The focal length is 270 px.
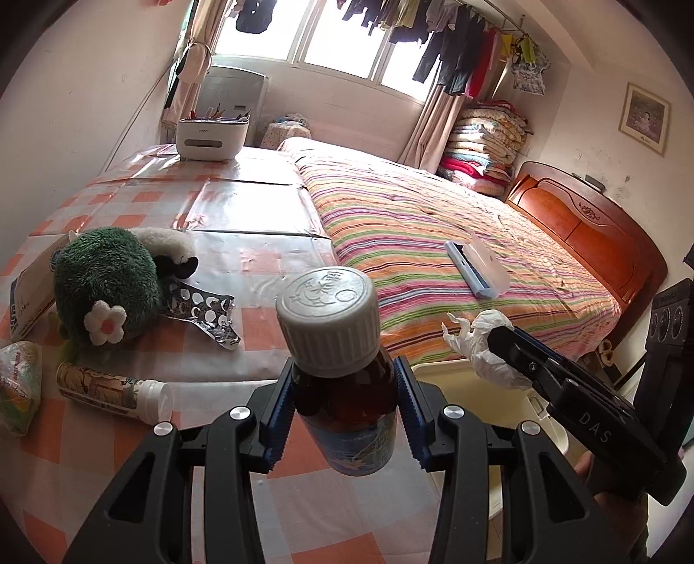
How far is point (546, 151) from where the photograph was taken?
1.73m

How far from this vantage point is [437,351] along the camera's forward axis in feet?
1.06

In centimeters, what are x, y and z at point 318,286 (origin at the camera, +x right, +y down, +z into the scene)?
(-0.9, -0.2, 8.0)

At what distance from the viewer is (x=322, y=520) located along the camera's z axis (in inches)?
4.98

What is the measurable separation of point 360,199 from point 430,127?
2.40 metres

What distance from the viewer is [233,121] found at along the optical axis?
0.58m

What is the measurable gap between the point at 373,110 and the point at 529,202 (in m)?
1.76

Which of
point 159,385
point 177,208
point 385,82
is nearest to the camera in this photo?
point 159,385

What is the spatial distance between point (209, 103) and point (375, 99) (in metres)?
1.61

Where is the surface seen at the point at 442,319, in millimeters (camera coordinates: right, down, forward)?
(128, 33, 342)

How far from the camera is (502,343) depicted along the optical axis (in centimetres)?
14.5

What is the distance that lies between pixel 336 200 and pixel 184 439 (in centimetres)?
59.5

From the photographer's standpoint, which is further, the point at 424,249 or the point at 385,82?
the point at 385,82

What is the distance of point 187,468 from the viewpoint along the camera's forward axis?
0.188 feet

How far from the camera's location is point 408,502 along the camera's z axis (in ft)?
0.48

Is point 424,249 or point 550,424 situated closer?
point 550,424

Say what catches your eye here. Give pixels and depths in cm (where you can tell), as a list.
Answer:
- striped bedspread (434,226): 61.5 cm
- cardboard box (31,295)
- open glasses case (477,269)
- small printed tube (113,393)
- checked tablecloth (243,182): 52.4 cm
- brown glass bottle (347,408)

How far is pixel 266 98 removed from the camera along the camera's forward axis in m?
1.91
